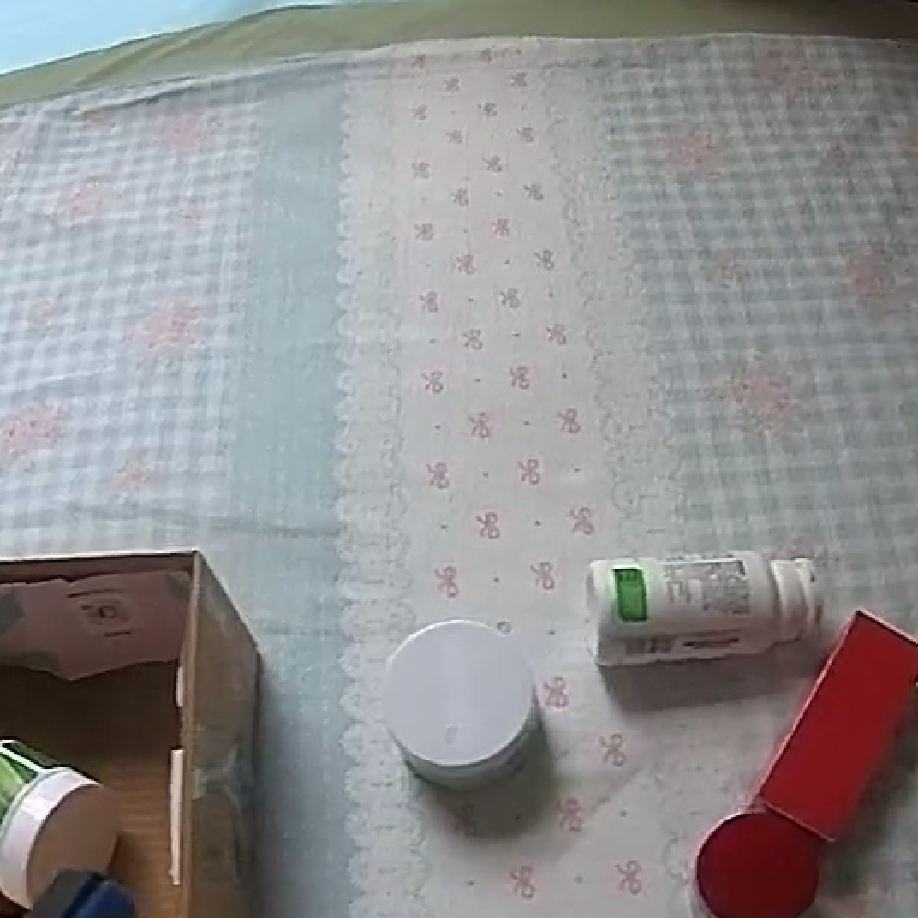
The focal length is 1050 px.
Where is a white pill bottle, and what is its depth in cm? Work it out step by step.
Pixel: (663, 603)
Endpoints: (595, 614), (819, 595)
Size in the image = √((819 − 595)² + (614 − 595)²) = 225 px
True size ≈ 10.6 cm
Distance from the camera = focal length × true size / size in the image = 1050 × 10.6 / 225 = 49.5 cm
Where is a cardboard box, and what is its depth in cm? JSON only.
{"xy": [122, 665], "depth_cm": 50.0}
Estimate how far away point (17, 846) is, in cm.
39.6
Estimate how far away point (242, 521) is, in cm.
53.9
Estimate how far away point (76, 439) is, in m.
0.565
